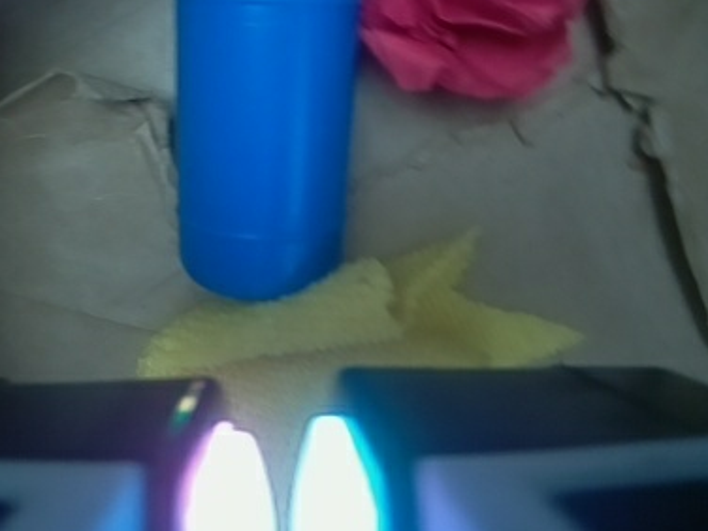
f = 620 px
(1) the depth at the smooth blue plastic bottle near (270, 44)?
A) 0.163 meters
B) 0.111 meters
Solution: B
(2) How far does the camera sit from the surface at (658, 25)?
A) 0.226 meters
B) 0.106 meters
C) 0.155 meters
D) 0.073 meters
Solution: C
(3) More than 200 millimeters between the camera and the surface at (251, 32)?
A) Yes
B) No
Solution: B
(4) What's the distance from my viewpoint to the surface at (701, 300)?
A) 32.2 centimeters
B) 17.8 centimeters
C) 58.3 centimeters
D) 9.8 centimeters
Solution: B
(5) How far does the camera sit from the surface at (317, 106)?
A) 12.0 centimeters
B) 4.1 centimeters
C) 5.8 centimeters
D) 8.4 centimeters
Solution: A
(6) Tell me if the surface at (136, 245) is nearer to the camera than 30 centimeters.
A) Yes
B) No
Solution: A
